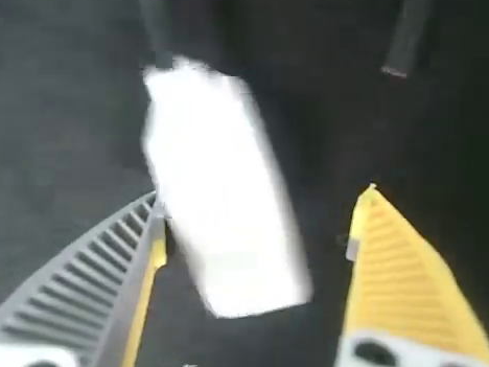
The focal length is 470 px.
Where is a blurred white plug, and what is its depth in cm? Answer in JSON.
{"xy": [222, 199], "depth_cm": 10.5}
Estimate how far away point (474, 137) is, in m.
0.12
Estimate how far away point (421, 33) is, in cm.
11.2
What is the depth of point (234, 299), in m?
0.11
